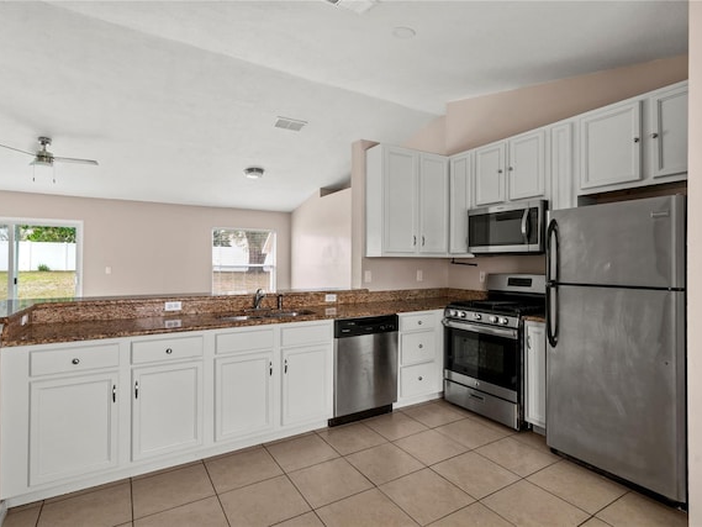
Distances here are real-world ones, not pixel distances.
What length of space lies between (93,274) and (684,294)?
7831 mm

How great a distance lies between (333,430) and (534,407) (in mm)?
1561

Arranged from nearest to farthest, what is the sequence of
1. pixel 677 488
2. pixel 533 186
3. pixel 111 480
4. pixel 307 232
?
pixel 677 488
pixel 111 480
pixel 533 186
pixel 307 232

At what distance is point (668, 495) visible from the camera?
6.85ft

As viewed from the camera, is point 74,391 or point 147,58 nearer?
point 74,391

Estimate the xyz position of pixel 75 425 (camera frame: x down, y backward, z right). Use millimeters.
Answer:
(911, -2273, -1548)

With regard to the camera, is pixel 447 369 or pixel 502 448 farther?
pixel 447 369

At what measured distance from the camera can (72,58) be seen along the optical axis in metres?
3.42

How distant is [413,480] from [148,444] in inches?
64.7

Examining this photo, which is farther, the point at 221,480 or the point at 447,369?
the point at 447,369

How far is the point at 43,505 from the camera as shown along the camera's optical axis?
7.29 ft

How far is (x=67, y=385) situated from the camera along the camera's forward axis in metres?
2.25

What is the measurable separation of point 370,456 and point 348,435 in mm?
374

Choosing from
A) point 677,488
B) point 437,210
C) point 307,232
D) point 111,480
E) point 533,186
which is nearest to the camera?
point 677,488

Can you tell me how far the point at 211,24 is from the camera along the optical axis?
2.91 m

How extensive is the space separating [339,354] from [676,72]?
10.6 ft

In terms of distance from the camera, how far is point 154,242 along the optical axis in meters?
7.40

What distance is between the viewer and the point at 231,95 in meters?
4.15

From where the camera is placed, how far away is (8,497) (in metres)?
2.13

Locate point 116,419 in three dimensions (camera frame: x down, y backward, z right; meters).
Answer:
(0.92, -2.37, -1.38)

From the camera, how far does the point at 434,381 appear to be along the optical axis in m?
3.73

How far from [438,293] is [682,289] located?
2.64 meters

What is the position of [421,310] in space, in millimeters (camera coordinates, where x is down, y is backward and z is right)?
(428, -3601, 645)
